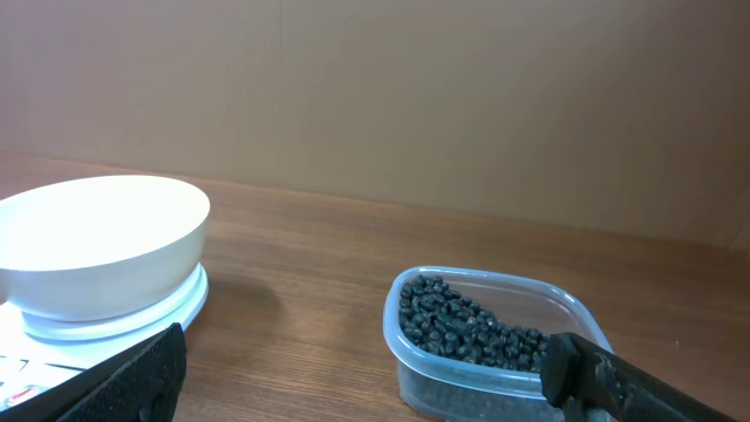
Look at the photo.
Question: How much farther forward along the gripper's pointing direction is the white scale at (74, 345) than the fingertips?
1) 14.1 cm
2) 9.6 cm
Answer: 1)

Question: What's the distance between the gripper's fingertips and the white bowl at (102, 235)?
1) 58.3 cm
2) 138.8 cm
3) 37.8 cm
4) 90.0 cm
Answer: 3)

Question: so is the white scale left of the tool tip or what
1) Yes
2) No
Answer: 1)

